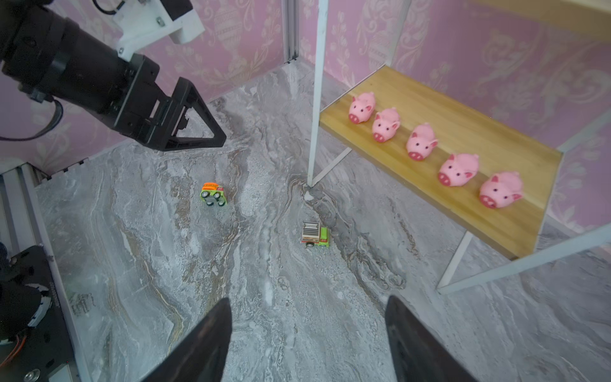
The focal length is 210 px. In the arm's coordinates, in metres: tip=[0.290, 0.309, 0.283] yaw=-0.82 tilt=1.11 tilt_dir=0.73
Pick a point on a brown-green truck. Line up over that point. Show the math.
Brown-green truck: at (315, 235)
Where the gripper would land: (298, 344)
Error right in the image ~ 0.025 m
Error up in the image ~ 0.138 m
Image right, in the arm's axes = (cos(yaw), sin(yaw)) = (cos(-0.82), sin(-0.82)) = (0.682, -0.731)
Image up, in the arm's axes = (-sin(yaw), cos(yaw)) = (0.731, 0.682)
Move = error right * image right + error up * image up = 0.025 * (0.682, -0.731) + 0.138 * (0.731, 0.682) = (0.118, 0.076) m
Target = tip + move = (0.290, 0.309) + (0.118, 0.076) = (0.408, 0.385) m
Distance to move = sqrt(0.118**2 + 0.076**2) = 0.140 m
Lined up already (within 0.02 m)? 0.140 >= 0.02, so no
